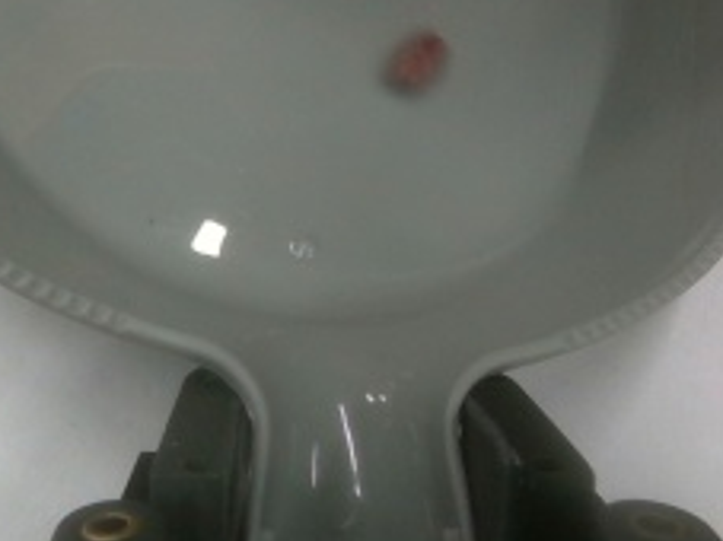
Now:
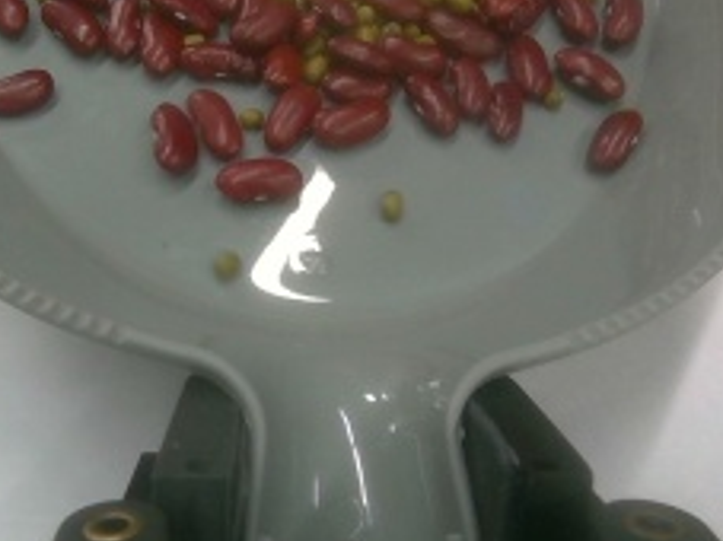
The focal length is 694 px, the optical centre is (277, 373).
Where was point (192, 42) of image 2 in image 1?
out of view
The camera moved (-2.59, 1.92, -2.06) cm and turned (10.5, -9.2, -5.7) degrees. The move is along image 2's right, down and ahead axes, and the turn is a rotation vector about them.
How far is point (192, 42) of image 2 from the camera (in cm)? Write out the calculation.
Same point in image 1: out of view, so can't triangulate
Depth by eye ≈ 15.5 cm
